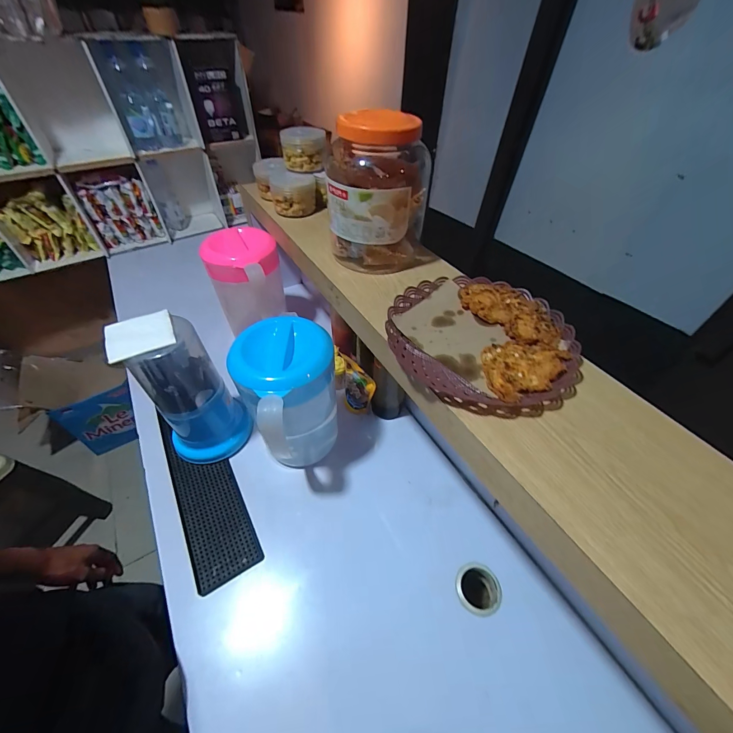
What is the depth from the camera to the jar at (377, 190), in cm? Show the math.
Edge pixels: (386, 109), (369, 273)
Physical size parallel to the image plane ≈ 25.8 cm
Size in pixels = √((386 - 369)² + (273 - 109)²) = 165 px
Focal length ≈ 330 px
Distance = focal length × physical size / size in pixels = 330 × 25.8 / 165 = 51.6 cm
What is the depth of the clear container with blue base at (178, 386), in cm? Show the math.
Edge pixels: (130, 319), (233, 455)
Physical size parallel to the image plane ≈ 29.3 cm
Size in pixels = √((233 - 130)² + (455 - 319)²) = 171 px
Distance = focal length × physical size / size in pixels = 330 × 29.3 / 171 = 56.5 cm
